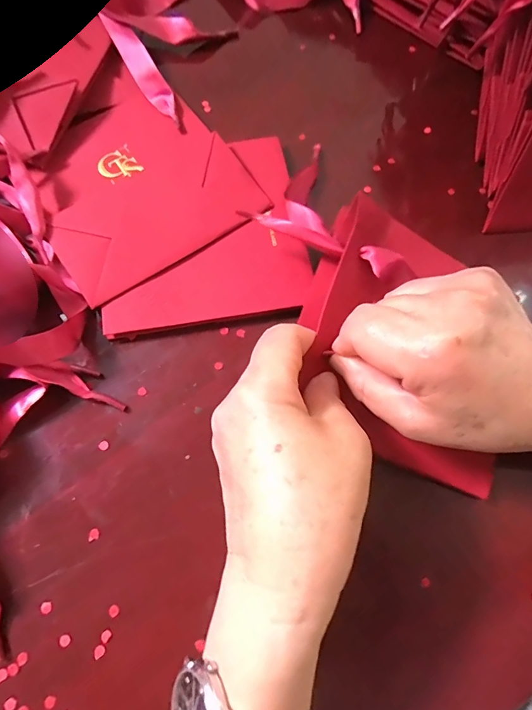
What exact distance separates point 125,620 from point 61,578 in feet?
0.137

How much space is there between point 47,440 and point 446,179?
404 millimetres

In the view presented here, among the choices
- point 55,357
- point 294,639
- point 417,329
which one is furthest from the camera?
point 55,357

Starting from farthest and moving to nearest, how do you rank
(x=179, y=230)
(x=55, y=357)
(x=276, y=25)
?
1. (x=276, y=25)
2. (x=179, y=230)
3. (x=55, y=357)

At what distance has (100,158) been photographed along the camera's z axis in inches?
11.50

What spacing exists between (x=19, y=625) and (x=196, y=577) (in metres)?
0.095

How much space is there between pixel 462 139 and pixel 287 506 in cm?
36.8

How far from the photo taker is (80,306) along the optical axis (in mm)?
264

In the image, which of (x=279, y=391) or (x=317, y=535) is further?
(x=279, y=391)

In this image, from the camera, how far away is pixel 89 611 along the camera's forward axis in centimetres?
21.5

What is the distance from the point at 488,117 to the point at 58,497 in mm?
384

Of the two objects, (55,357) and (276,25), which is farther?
(276,25)

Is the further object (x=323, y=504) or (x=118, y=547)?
(x=118, y=547)

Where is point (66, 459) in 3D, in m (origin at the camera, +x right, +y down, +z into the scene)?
(-0.118, 0.062, 0.235)

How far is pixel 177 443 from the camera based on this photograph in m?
0.241

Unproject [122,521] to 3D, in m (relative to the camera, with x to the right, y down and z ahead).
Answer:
(-0.082, 0.095, 0.227)

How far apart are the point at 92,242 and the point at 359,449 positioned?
0.695 ft

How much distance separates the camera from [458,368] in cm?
15.8

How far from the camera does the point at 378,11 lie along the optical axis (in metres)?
0.356

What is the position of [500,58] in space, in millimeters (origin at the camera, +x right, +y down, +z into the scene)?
(158, -199, 267)

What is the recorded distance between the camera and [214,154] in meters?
0.285

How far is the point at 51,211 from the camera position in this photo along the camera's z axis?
275mm

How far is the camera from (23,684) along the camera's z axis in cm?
20.4
